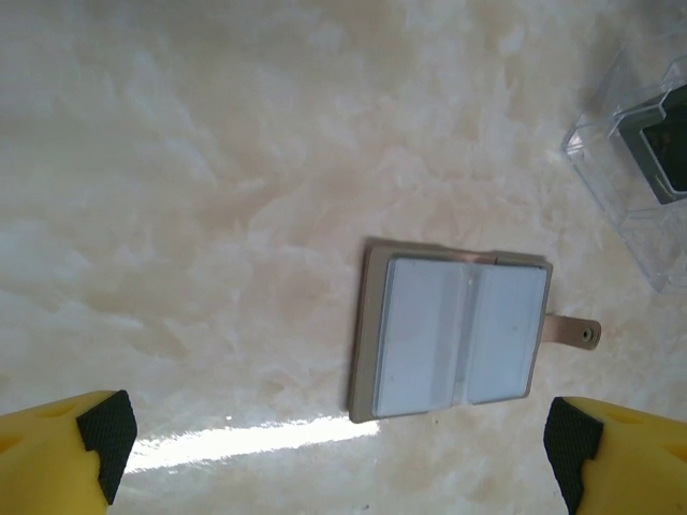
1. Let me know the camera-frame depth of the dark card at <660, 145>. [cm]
28.9 cm
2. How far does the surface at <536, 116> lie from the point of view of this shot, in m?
0.289 m
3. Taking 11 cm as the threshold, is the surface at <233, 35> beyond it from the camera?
Yes
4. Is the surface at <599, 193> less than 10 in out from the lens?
No
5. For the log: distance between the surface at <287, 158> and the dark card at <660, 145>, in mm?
262 mm
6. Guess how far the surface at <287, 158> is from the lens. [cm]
21.4 cm
